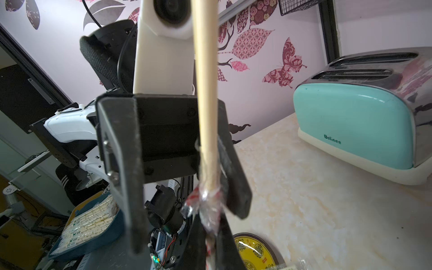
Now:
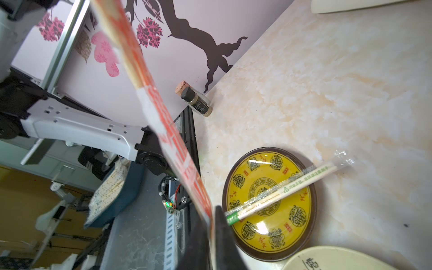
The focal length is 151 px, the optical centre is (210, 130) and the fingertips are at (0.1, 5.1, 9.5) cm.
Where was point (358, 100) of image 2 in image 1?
[318, 221]
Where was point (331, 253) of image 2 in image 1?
out of view
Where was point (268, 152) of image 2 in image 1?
[254, 239]
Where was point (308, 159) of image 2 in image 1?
[281, 255]
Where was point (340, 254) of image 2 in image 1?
out of view
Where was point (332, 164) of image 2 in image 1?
[296, 267]
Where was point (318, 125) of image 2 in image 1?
[291, 230]
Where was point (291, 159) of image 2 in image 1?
[270, 252]
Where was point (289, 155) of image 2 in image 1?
[268, 248]
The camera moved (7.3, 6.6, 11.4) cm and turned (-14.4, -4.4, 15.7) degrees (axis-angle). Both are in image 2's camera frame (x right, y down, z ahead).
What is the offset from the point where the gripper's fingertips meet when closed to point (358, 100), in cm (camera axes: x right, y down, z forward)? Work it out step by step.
Same point in image 1: (318, 221)
Lens distortion: small, but non-square pixels can throw off triangulation
Depth by eye ≈ 21.4 cm
Right of the camera ≈ 21.0 cm
Down from the camera ≈ -3.8 cm
From the fingertips = (right, down, depth) - fingertips = (21.0, -3.8, 21.4) - (0.1, 5.1, 9.5) = (20.9, -8.9, 11.9) cm
Is that point where the fingertips would close? no
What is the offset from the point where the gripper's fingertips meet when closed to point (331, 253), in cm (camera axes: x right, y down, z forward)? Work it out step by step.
Same point in image 1: out of view, so can't triangulate
Depth by eye ≈ 15.2 cm
Right of the camera ≈ 12.1 cm
Down from the camera ≈ 11.6 cm
From the fingertips = (right, down, depth) - fingertips = (12.1, 11.6, 15.2) - (0.1, 5.1, 9.5) = (12.0, 6.5, 5.7) cm
Is that point where the fingertips would close? no
